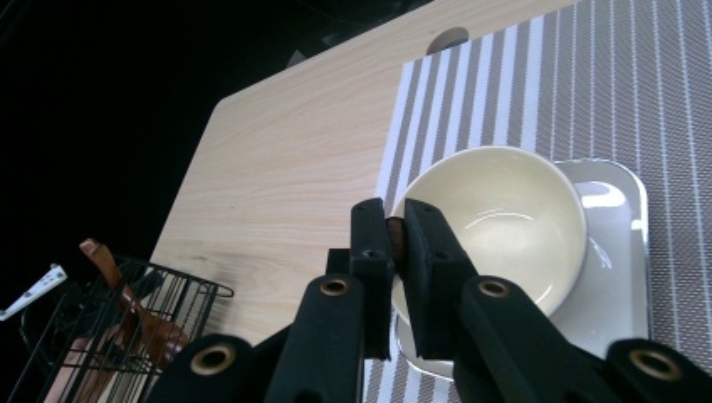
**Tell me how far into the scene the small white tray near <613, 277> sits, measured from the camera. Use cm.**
21.3 cm

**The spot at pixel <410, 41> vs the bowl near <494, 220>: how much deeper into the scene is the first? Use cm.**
17.8 cm

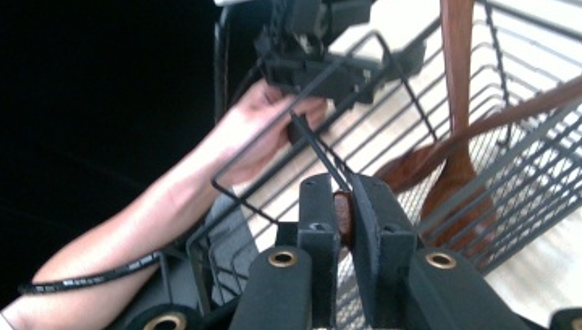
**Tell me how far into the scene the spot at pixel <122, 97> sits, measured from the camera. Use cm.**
97.1 cm

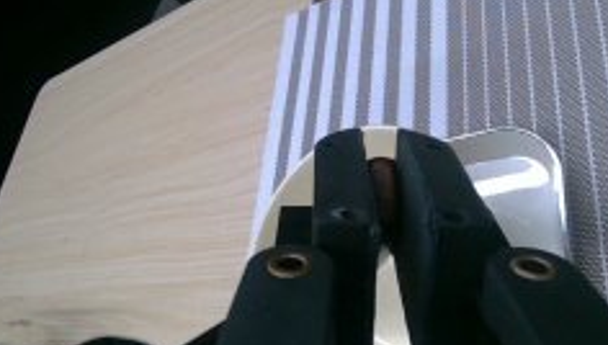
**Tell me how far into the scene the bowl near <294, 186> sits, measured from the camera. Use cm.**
28.8 cm

